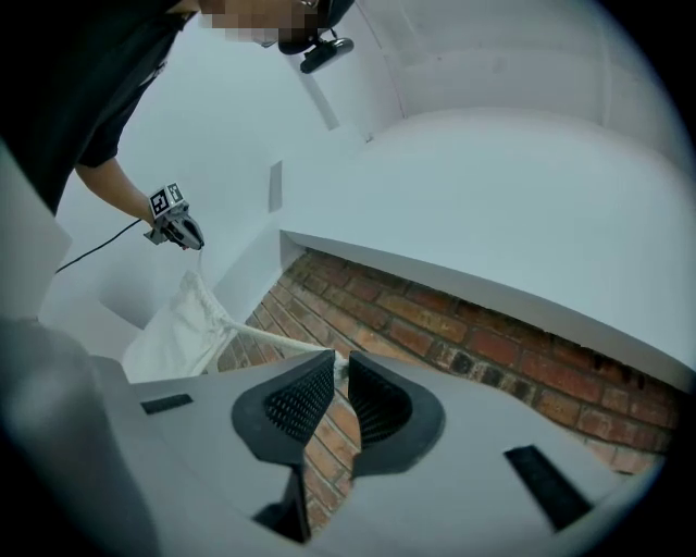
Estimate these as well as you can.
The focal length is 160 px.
Operator: Say the depth of the spot at x=365, y=268. [millimetres] Tell me briefly.
Robot: 540 mm or so.
Operator: Find the depth of the spot at x=337, y=407. [millimetres] Tell me briefly.
Robot: I'd estimate 319 mm.
Operator: Is the spot at x=482, y=287 more than 100 mm from where the picture was taken?
Robot: Yes
Operator: From this vantage point, how far off is the spot at x=245, y=153? [millimetres] Tell me briefly.
Robot: I'd estimate 588 mm.
Operator: How far is the spot at x=472, y=242 from where the picture was taken? [millimetres] Tell me briefly.
Robot: About 258 mm from the camera.
Operator: What's the spatial distance between the spot at x=472, y=242 and the spot at x=245, y=153? [millimetres] Tell me briefly.
Robot: Estimated: 919 mm.
Operator: How far is the spot at x=258, y=131 from me, looking through this camera? [millimetres] Tell me briefly.
Robot: It's roughly 582 mm from the lens.
